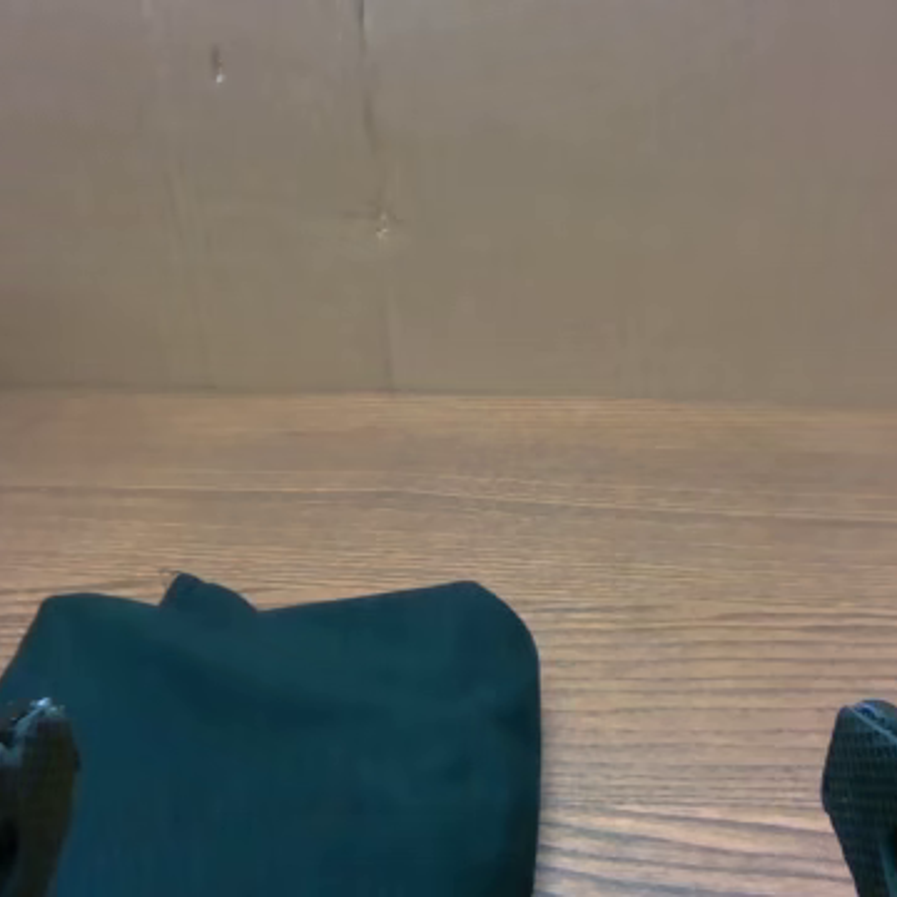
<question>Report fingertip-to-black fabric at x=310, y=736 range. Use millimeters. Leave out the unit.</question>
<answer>178</answer>
